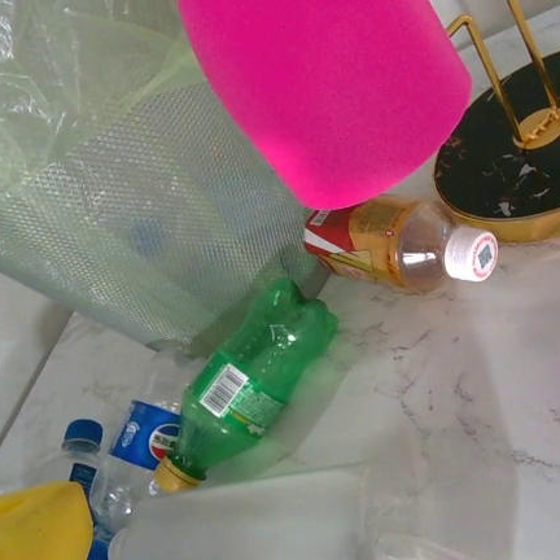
> Which side of the green bottle at <253, 370>, left or right in the camera view, faces away from the red-labelled bottle at <396, 248>?
a: left
b: right
a: left
> If a wiper moved leftward across the whole photo, which would it pass later, the green bottle at <253, 370> or the red-labelled bottle at <396, 248>?
a: the red-labelled bottle
b: the green bottle
b: the green bottle
> Using screen coordinates where y increases downward, is the dy needed to move a cursor from the green bottle at <253, 370> to the pale bottle at <248, 525> positive or negative?
a: positive
b: negative
a: positive
